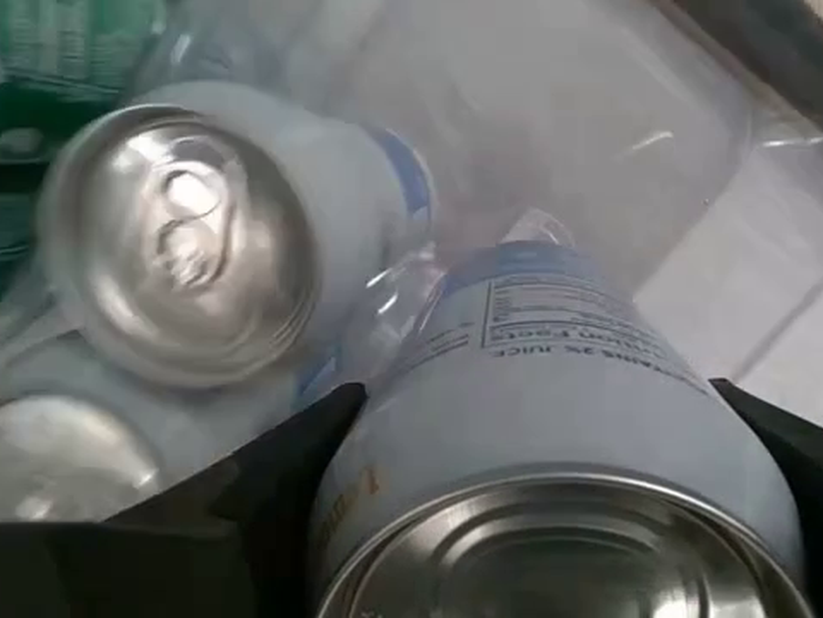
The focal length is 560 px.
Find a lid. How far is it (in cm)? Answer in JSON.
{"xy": [177, 239], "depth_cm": 12.1}
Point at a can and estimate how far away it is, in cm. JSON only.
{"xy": [554, 486], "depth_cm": 6.0}
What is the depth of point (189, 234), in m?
0.121
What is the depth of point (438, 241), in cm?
24.7
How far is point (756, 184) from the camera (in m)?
0.236
